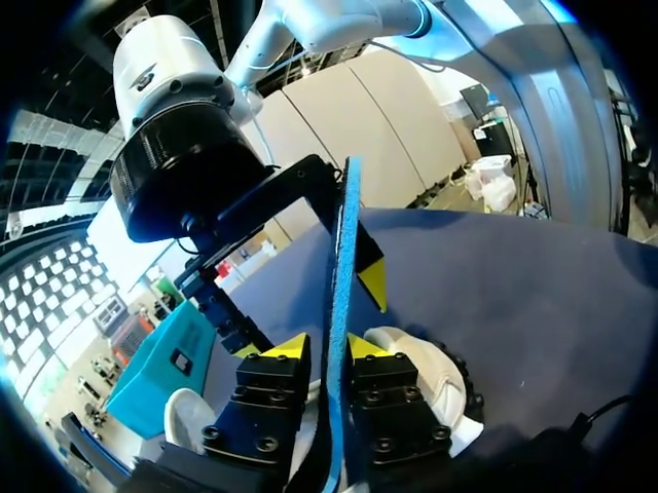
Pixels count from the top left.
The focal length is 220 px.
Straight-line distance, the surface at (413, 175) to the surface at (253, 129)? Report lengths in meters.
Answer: Around 1.796 m, point to point.
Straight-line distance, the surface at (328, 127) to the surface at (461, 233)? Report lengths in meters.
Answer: Around 2.007 m, point to point.
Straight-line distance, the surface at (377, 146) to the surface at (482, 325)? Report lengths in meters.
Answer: Around 2.274 m, point to point.
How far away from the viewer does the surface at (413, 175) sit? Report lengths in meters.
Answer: Somewhere near 2.252 m.
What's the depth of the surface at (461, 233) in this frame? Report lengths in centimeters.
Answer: The camera is 30.5 cm from the surface at (461, 233).
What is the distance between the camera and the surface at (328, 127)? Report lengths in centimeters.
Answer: It's 190.3 cm away.
